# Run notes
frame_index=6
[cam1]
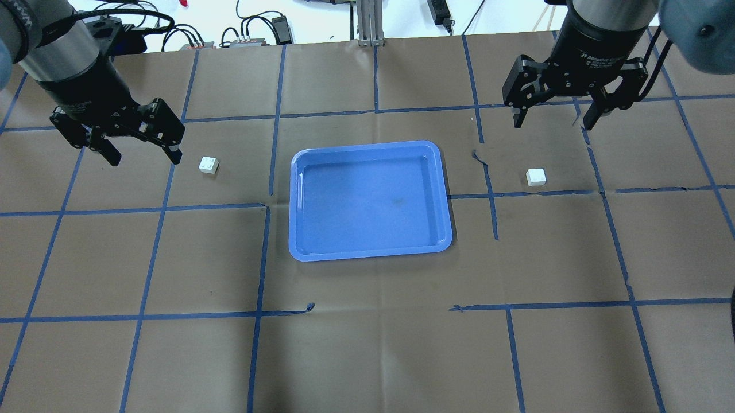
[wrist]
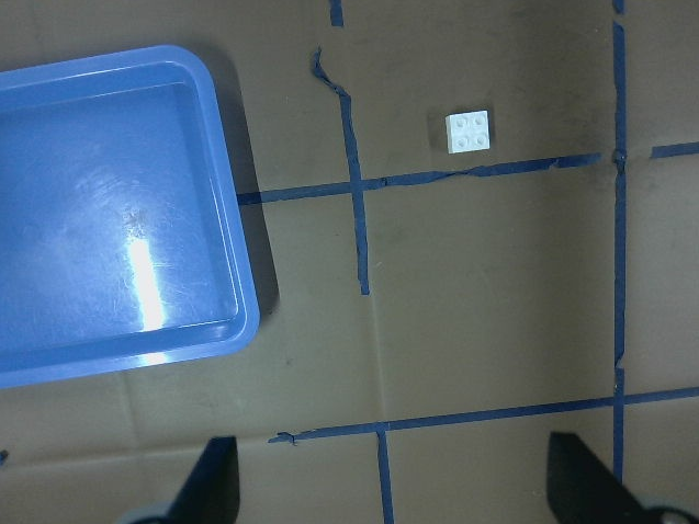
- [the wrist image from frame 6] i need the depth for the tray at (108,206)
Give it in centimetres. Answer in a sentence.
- The depth of the tray at (108,206) is 45.9 cm.
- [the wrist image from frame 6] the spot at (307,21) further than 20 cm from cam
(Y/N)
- Y
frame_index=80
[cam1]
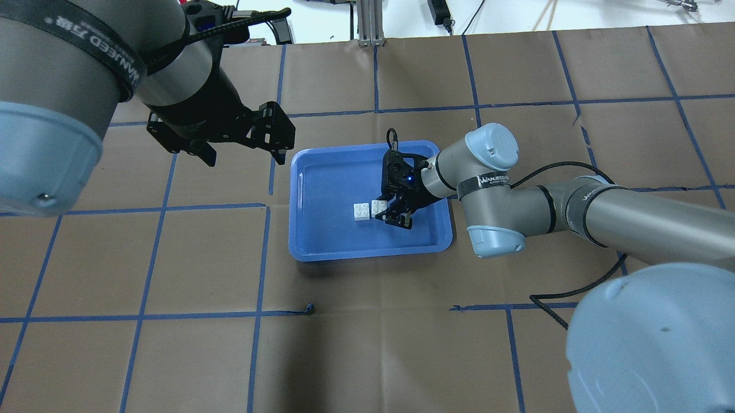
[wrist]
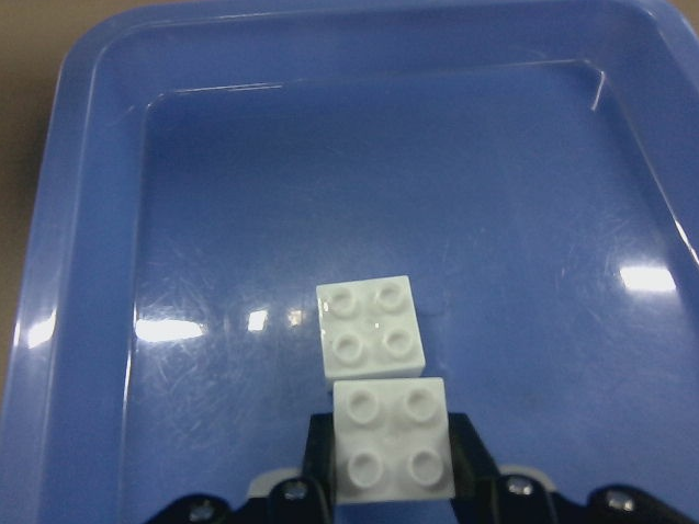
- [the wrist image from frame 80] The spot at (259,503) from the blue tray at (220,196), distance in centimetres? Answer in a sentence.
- distance from the spot at (259,503) to the blue tray at (220,196) is roughly 13.4 cm
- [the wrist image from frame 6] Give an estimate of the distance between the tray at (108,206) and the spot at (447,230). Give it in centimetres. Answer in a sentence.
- Going straight from the tray at (108,206) to the spot at (447,230) covers 30.6 cm.
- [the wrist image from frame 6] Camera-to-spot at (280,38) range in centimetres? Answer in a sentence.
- The camera's distance to the spot at (280,38) comes out to 42.9 cm.
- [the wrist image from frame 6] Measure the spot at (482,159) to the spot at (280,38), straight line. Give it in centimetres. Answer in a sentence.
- A straight line from the spot at (482,159) to the spot at (280,38) would be 20.2 cm long.
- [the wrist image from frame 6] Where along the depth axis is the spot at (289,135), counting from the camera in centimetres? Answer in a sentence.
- The camera sees the spot at (289,135) at a depth of 44.6 cm.
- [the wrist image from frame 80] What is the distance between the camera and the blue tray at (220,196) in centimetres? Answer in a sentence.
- The picture puts the blue tray at (220,196) at a depth of 21.2 cm.
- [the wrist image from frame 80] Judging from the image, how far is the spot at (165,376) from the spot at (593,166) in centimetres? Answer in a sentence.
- The 3D distance between the spot at (165,376) and the spot at (593,166) comes to 19.3 cm.
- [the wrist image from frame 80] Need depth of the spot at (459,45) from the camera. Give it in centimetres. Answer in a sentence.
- The estimated depth of the spot at (459,45) from the camera is 23.9 cm.
